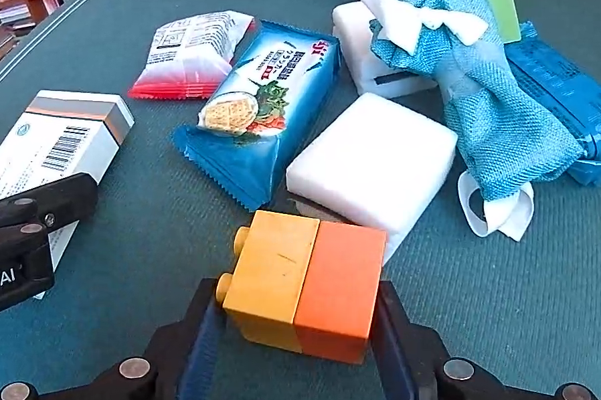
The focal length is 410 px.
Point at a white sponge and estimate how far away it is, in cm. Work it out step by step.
Pixel: (374, 158)
Opposite edges: (325, 128), (429, 203)
Span in the image = sqrt((429 - 325)^2 + (203 - 128)^2) = 128 px
Real span: about 4.6 cm
Distance = focal length * real span / span in the image = 410 * 4.6 / 128 = 14.7 cm
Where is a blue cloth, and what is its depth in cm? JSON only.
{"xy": [488, 91], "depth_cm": 13.7}
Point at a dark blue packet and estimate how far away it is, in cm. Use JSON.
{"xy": [575, 104], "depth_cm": 14.6}
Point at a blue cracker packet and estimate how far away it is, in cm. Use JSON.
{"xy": [267, 104], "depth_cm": 17.8}
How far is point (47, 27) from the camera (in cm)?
36.9
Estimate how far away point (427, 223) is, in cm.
15.1
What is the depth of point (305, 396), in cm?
11.9
